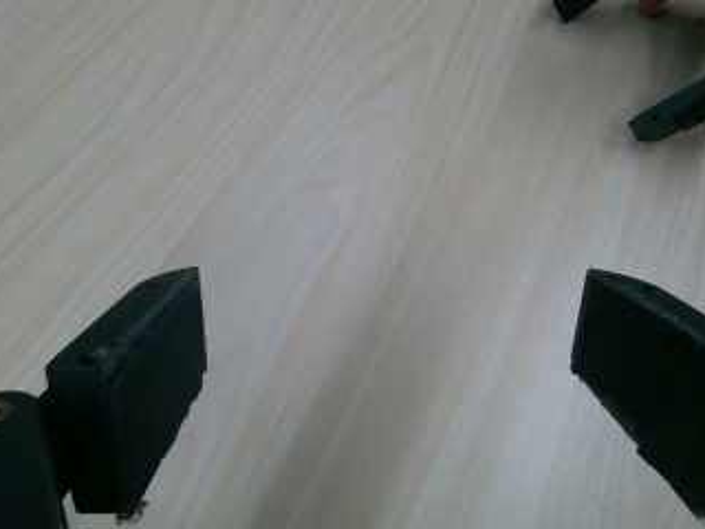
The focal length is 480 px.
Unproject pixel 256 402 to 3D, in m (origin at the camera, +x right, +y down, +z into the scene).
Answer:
(-0.038, 0.055, 0.190)

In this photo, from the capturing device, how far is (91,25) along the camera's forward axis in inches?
10.86

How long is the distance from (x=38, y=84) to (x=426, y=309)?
240 millimetres

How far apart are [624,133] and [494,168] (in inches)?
3.07

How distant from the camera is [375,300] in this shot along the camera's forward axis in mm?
210

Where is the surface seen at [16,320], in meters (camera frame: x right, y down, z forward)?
(-0.144, 0.024, 0.200)

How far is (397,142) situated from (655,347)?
189 mm

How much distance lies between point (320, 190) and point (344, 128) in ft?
0.131

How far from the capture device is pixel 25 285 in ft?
0.679

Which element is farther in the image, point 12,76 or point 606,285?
point 12,76

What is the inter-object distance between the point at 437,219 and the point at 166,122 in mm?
149

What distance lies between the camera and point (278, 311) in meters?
0.206

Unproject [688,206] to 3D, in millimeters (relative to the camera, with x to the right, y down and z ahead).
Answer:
(167, -29, 238)

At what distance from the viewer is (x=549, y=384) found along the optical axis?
0.649 feet

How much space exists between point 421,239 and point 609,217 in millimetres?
94

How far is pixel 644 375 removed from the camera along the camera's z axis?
7.9cm

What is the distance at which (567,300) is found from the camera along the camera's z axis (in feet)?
0.701

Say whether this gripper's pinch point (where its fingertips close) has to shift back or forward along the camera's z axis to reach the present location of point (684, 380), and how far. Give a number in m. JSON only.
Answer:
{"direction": "back", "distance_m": 0.041}

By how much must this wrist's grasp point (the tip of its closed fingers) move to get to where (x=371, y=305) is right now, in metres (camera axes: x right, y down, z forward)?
(-0.001, 0.011, 0.097)

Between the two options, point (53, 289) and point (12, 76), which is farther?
point (12, 76)

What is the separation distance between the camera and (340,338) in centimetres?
20.2

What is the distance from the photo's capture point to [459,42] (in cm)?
27.9

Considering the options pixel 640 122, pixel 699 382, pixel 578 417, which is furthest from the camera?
pixel 640 122

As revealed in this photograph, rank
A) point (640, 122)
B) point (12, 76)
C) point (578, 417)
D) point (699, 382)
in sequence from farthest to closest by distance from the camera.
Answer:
point (12, 76)
point (640, 122)
point (578, 417)
point (699, 382)

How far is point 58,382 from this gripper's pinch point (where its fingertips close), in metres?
0.071

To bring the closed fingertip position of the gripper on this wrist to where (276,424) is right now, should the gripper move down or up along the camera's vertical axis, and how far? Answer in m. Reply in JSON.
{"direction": "down", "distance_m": 0.056}

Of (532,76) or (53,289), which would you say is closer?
(53,289)
